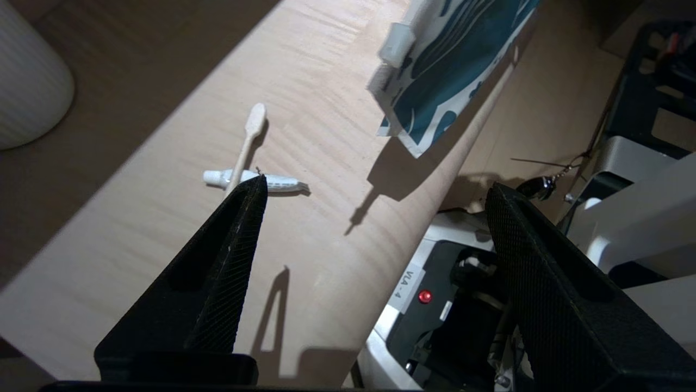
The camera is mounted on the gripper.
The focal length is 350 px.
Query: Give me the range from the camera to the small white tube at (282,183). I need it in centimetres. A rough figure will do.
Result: 24
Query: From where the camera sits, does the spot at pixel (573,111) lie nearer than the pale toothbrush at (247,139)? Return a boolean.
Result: False
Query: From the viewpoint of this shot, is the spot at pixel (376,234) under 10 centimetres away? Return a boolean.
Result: False
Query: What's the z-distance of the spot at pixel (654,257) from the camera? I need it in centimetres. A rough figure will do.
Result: 32
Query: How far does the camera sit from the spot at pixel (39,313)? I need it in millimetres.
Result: 212
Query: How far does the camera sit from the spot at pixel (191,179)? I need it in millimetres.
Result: 249
